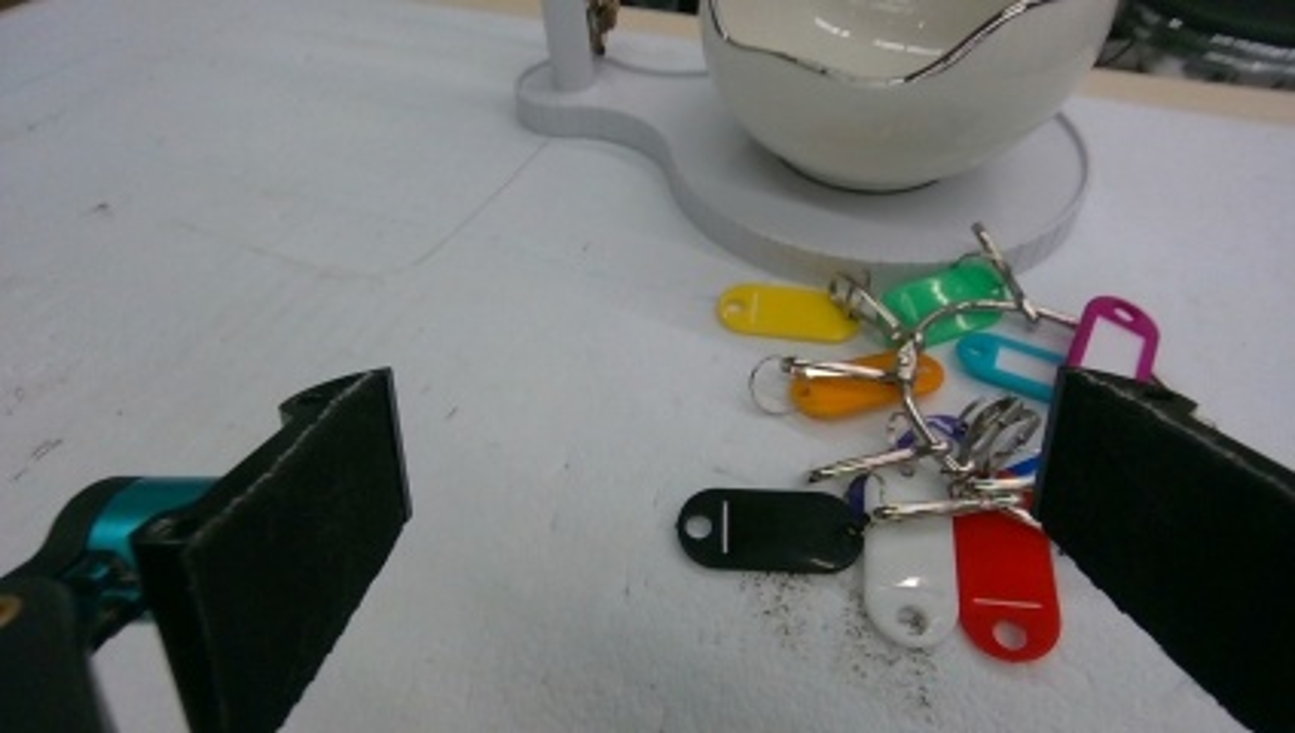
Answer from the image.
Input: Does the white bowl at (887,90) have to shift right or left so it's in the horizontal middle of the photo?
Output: Left
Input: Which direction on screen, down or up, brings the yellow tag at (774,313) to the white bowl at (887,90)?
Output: Up
